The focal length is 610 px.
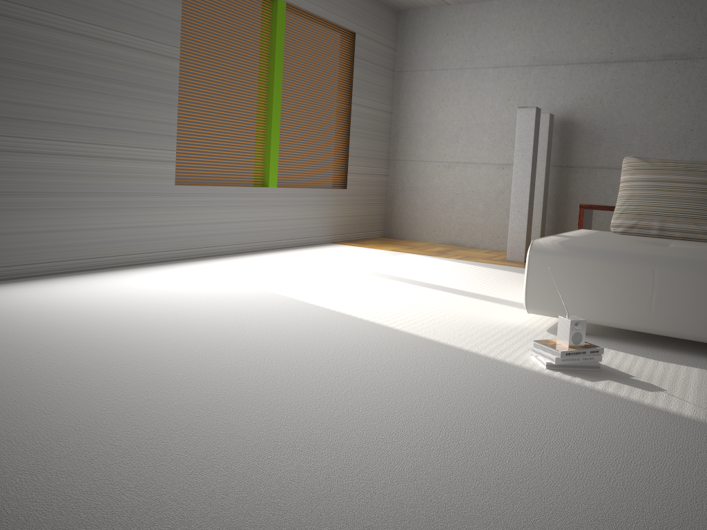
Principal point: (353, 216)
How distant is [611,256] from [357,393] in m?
1.78

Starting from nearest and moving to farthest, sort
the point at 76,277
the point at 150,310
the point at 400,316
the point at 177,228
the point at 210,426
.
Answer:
1. the point at 210,426
2. the point at 150,310
3. the point at 400,316
4. the point at 76,277
5. the point at 177,228

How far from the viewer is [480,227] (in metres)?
7.88

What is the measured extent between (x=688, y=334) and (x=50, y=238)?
4.08 metres

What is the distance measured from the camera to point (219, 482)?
1.63 metres

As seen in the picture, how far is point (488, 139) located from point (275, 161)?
9.59ft

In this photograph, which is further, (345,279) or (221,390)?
(345,279)

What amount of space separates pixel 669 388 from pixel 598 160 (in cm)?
492

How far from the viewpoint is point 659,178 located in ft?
14.8

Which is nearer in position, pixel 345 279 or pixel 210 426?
pixel 210 426

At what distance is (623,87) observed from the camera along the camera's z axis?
22.8 feet

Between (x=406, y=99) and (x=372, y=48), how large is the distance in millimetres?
887

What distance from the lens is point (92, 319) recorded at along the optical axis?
3.23 meters

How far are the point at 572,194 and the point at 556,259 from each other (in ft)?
13.4

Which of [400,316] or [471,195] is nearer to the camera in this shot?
[400,316]

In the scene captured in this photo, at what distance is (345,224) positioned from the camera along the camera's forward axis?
7702 mm

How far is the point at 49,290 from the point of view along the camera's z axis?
3875mm

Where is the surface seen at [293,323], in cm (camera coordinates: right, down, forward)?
(-33, 60, 339)

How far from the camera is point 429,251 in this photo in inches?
283

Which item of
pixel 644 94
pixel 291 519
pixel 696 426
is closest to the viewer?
pixel 291 519

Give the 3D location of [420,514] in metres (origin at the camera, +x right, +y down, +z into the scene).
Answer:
(0.17, 0.75, 1.53)

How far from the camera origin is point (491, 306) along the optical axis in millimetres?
4166

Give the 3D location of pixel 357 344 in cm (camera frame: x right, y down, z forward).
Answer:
(2, 64, 305)
